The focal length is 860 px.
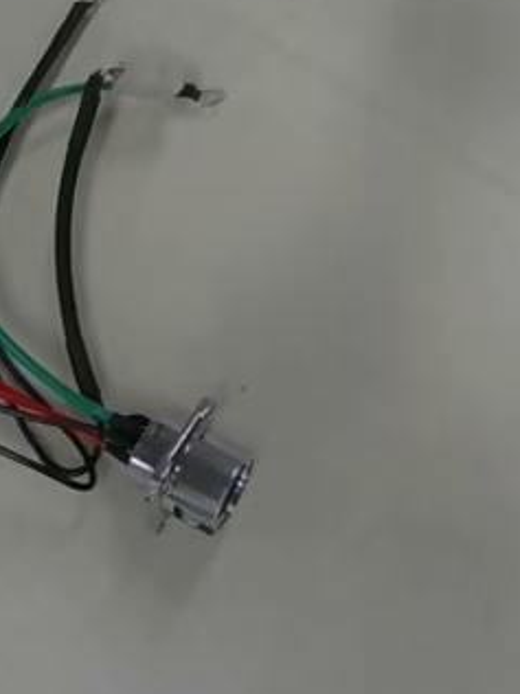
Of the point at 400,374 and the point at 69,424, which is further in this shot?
the point at 400,374

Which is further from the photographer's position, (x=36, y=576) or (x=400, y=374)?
(x=400, y=374)

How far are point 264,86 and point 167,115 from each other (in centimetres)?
3.6

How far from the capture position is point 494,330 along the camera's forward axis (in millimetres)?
300

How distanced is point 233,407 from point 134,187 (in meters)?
0.08

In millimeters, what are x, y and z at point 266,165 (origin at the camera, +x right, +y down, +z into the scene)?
(2, -62, 289)

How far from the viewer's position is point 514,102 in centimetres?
31.5

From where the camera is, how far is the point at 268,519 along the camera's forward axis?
27.2 centimetres

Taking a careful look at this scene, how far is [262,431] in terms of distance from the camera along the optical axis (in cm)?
27.6

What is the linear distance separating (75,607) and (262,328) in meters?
0.10

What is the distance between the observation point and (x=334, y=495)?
278 mm

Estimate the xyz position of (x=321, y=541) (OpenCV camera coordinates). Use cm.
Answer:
(1.9, 6.0, 27.5)

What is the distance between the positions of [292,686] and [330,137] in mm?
178

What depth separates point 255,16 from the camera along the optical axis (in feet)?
0.97

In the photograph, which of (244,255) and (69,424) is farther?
(244,255)

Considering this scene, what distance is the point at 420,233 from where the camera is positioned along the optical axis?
299 millimetres

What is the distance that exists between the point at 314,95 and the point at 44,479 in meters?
0.16

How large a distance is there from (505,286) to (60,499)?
0.17m

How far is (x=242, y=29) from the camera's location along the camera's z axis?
0.966ft

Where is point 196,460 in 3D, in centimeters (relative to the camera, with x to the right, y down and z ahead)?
(-1.8, 3.1, 24.6)

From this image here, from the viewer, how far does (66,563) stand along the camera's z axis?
257 millimetres
